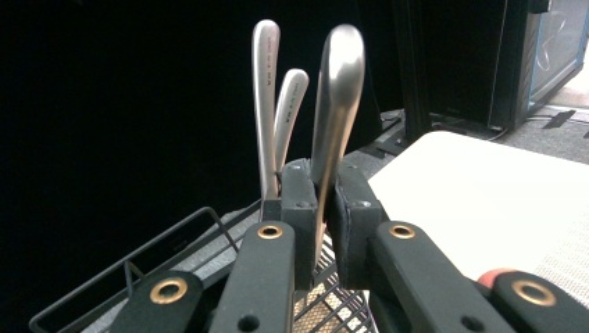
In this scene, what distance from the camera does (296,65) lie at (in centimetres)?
104.3

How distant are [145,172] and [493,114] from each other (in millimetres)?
1298

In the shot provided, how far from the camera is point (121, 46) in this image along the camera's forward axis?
30.81 inches

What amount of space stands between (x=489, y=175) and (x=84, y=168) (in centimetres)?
94.4

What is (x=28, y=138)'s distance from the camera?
74.8 cm

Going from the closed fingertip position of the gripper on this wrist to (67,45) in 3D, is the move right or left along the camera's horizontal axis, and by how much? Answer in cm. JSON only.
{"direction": "left", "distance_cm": 55.8}

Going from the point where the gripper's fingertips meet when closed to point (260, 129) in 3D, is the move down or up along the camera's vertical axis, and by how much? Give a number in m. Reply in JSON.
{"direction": "up", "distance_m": 0.030}

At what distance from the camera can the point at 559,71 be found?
1.349 m

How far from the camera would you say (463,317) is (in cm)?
5.0

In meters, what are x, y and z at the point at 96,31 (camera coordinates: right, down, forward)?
(-0.490, -0.337, 0.746)

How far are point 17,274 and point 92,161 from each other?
1.213 feet

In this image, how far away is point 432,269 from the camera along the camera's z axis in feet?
0.197

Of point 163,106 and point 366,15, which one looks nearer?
point 163,106

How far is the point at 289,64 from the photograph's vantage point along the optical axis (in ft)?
3.373

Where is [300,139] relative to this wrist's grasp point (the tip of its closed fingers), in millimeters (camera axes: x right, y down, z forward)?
(19, -106, 1017)

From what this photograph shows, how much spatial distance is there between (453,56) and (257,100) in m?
1.186

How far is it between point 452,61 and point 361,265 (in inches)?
50.46

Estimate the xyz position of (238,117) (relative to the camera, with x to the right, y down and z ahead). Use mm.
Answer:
(-184, -163, 1010)

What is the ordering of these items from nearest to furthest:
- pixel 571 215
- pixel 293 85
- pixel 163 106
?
1. pixel 293 85
2. pixel 571 215
3. pixel 163 106

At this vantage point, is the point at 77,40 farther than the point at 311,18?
No

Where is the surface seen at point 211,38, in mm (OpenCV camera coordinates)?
(-239, -376, 882)

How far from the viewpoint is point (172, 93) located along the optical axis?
886 millimetres

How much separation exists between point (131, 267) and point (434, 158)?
35.1cm

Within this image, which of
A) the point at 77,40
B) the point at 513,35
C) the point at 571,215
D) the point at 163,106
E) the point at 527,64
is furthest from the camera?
the point at 527,64

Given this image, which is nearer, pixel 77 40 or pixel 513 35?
pixel 77 40

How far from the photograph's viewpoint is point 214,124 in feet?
3.215

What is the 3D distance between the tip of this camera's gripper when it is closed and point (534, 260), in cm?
24.4
